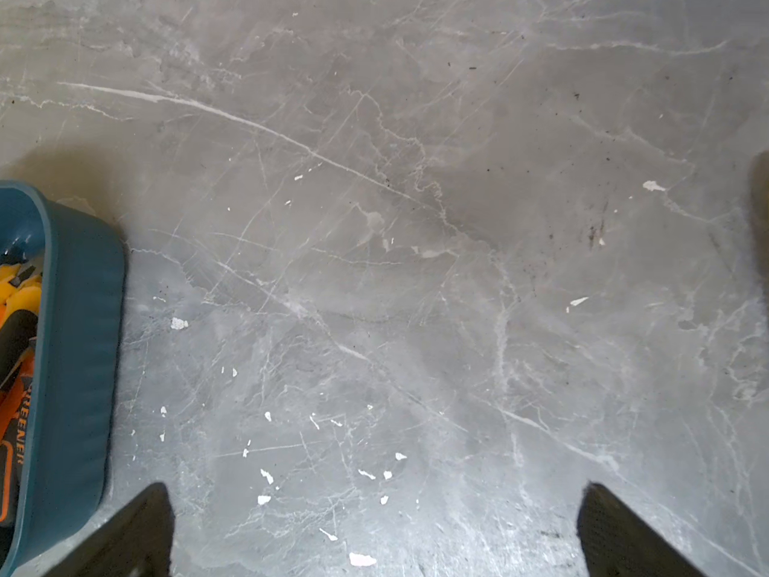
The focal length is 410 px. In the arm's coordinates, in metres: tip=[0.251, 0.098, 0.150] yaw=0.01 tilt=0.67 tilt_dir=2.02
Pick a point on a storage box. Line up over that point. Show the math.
Storage box: at (81, 361)
Spot straight below the gripper: (451, 405)
Gap right in the image ≈ -0.242 m
Gap up in the image ≈ 0.018 m
Image right, in the arm's axes = (cos(yaw), sin(yaw)) = (cos(0.01), sin(0.01)) = (1.000, 0.010)
Image up, in the arm's axes = (-sin(yaw), cos(yaw)) = (-0.010, 1.000)
Move = gap right * image right + gap up * image up = -0.242 * (1.000, 0.010) + 0.018 * (-0.010, 1.000) = (-0.242, 0.016) m
Goal = tip + move = (0.251, 0.098) + (-0.242, 0.016) = (0.009, 0.114) m
Length of the move = sqrt((-0.242)^2 + 0.016^2) = 0.243 m
Lined up to begin with (within 0.02 m)? 0.243 >= 0.02, so no
